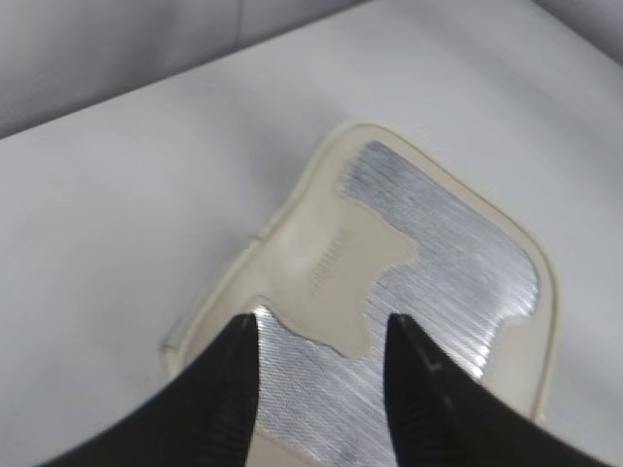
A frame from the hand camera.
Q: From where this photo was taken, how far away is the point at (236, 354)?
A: 9.4 cm.
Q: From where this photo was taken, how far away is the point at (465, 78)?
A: 53.1 cm.
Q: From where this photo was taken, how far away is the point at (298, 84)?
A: 46.2 cm.
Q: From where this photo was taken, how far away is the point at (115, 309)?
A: 31.5 cm.
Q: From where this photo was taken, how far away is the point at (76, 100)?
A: 46.0 cm.
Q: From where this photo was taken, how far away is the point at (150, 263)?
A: 33.6 cm.
